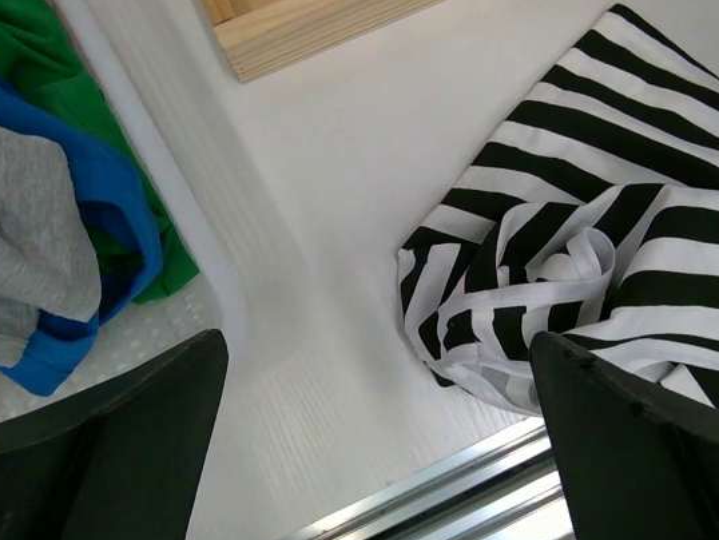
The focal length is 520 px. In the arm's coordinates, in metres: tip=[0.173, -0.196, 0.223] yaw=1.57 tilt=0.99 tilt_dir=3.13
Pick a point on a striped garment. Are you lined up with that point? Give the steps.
Striped garment: at (632, 218)
Spot straight below the gripper: (378, 346)
Offset right in the picture ≈ 0.155 m
Offset up in the picture ≈ 0.079 m
Picture right, in the arm's axes = (cos(yaw), sin(yaw)) = (cos(1.57), sin(1.57)) = (0.001, 1.000)
Picture up, in the arm's axes = (-sin(yaw), cos(yaw)) = (-1.000, 0.001)
Move = offset right * picture right + offset up * picture up = 0.155 * (0.001, 1.000) + 0.079 * (-1.000, 0.001) = (-0.079, 0.155) m
Target = tip + move = (0.173, -0.196) + (-0.079, 0.155) = (0.094, -0.041) m
Distance to move = sqrt((-0.079)^2 + 0.155^2) = 0.174 m
Lined up (within 0.02 m)? 0.174 >= 0.02, so no
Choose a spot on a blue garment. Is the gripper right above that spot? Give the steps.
Blue garment: at (107, 185)
Spot straight below the gripper: (378, 346)
Offset right in the picture ≈ -0.143 m
Offset up in the picture ≈ 0.082 m
Picture right, in the arm's axes = (cos(yaw), sin(yaw)) = (cos(1.57), sin(1.57)) = (0.001, 1.000)
Picture up, in the arm's axes = (-sin(yaw), cos(yaw)) = (-1.000, 0.001)
Move = offset right * picture right + offset up * picture up = -0.143 * (0.001, 1.000) + 0.082 * (-1.000, 0.001) = (-0.082, -0.143) m
Target = tip + move = (0.173, -0.196) + (-0.082, -0.143) = (0.091, -0.339) m
Distance to move = sqrt((-0.082)^2 + (-0.143)^2) = 0.165 m
Lined up (within 0.02 m)? 0.165 >= 0.02, so no
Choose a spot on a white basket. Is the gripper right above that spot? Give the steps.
White basket: at (175, 325)
Spot straight below the gripper: (378, 346)
Offset right in the picture ≈ -0.139 m
Offset up in the picture ≈ 0.013 m
Picture right, in the arm's axes = (cos(yaw), sin(yaw)) = (cos(1.57), sin(1.57)) = (0.001, 1.000)
Picture up, in the arm's axes = (-sin(yaw), cos(yaw)) = (-1.000, 0.001)
Move = offset right * picture right + offset up * picture up = -0.139 * (0.001, 1.000) + 0.013 * (-1.000, 0.001) = (-0.013, -0.139) m
Target = tip + move = (0.173, -0.196) + (-0.013, -0.139) = (0.160, -0.335) m
Distance to move = sqrt((-0.013)^2 + (-0.139)^2) = 0.140 m
Lined up (within 0.02 m)? 0.140 >= 0.02, so no
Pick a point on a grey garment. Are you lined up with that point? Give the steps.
Grey garment: at (27, 251)
Spot straight below the gripper: (378, 346)
Offset right in the picture ≈ -0.162 m
Offset up in the picture ≈ 0.041 m
Picture right, in the arm's axes = (cos(yaw), sin(yaw)) = (cos(1.57), sin(1.57)) = (0.001, 1.000)
Picture up, in the arm's axes = (-sin(yaw), cos(yaw)) = (-1.000, 0.001)
Move = offset right * picture right + offset up * picture up = -0.162 * (0.001, 1.000) + 0.041 * (-1.000, 0.001) = (-0.041, -0.162) m
Target = tip + move = (0.173, -0.196) + (-0.041, -0.162) = (0.132, -0.358) m
Distance to move = sqrt((-0.041)^2 + (-0.162)^2) = 0.167 m
Lined up (within 0.02 m)? 0.167 >= 0.02, so no
